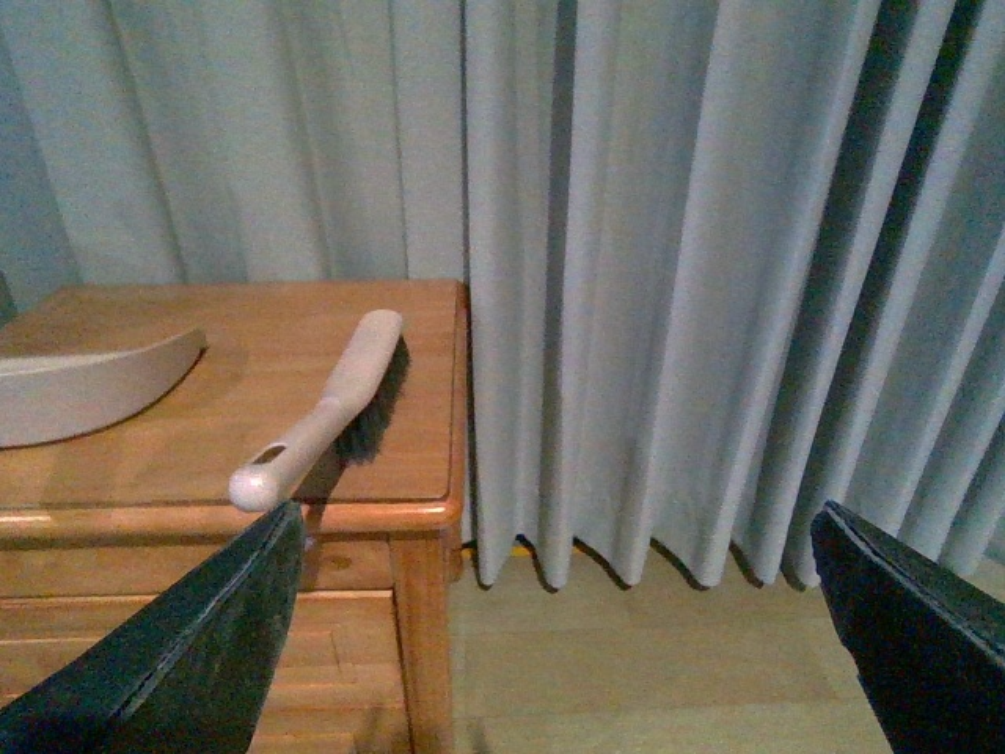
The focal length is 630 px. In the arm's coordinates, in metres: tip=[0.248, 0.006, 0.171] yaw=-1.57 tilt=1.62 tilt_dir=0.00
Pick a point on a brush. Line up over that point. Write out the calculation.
Brush: at (322, 412)
Spot straight below the gripper: below the picture
Error right in the picture ≈ -0.124 m
Error up in the picture ≈ 0.257 m
Picture right, in the arm's axes = (cos(yaw), sin(yaw)) = (cos(-1.57), sin(-1.57)) = (0.001, -1.000)
Picture up, in the arm's axes = (-sin(yaw), cos(yaw)) = (1.000, 0.001)
Move = error right × picture right + error up × picture up = -0.124 × (0.001, -1.000) + 0.257 × (1.000, 0.001) = (0.257, 0.124) m
Goal = tip + move = (0.248, 0.006) + (0.257, 0.124) = (0.505, 0.130) m
Length of the move = √(0.257² + 0.124²) = 0.285 m
Lined up before the move (within 0.02 m)? 0.285 ≥ 0.02, so no
